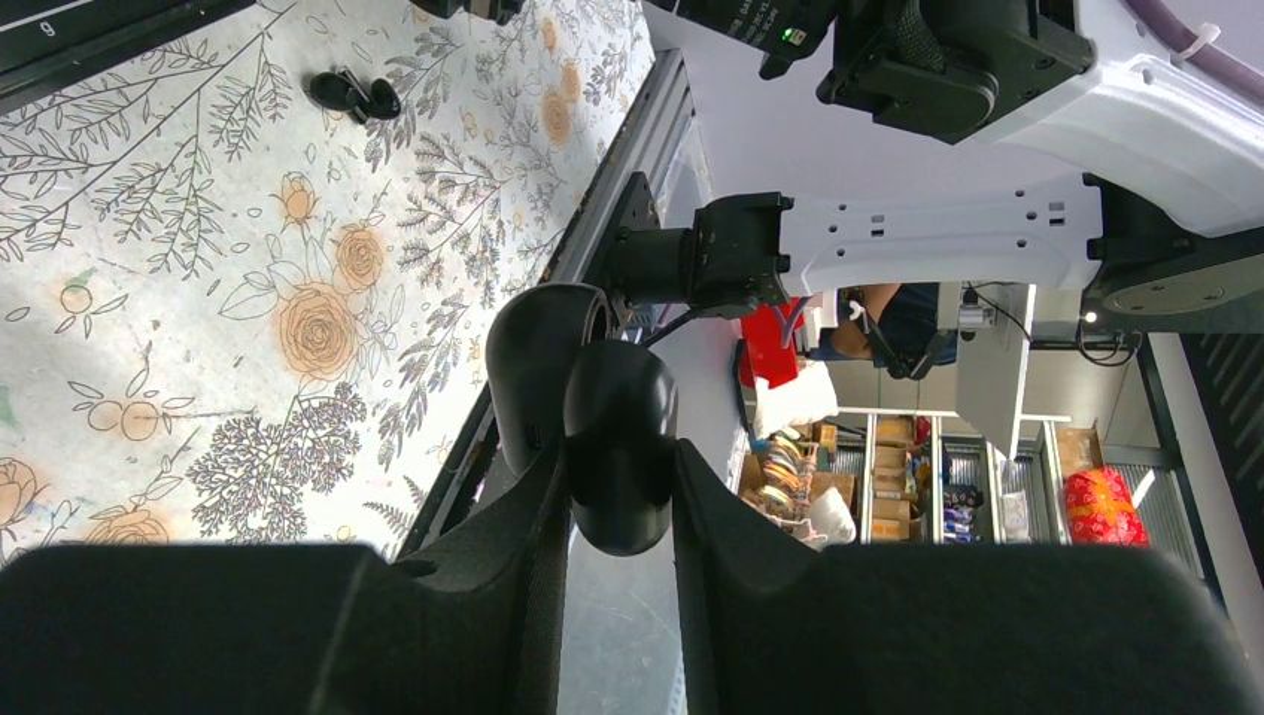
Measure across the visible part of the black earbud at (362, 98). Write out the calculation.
Real size ≈ 4.1 cm
Edges: (308, 84), (400, 108)
Apparent size = √((400 - 308)² + (108 - 84)²) = 95 px
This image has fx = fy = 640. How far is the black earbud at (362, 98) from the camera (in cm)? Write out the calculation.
Depth = focal length · real size / apparent size = 640 · 4.1 / 95 = 27.6 cm
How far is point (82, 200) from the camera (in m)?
0.193
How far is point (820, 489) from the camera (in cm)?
386.8
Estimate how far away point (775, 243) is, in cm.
46.3
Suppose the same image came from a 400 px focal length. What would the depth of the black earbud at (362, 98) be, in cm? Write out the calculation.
Depth = focal length · real size / apparent size = 400 · 4.1 / 95 = 17.3 cm
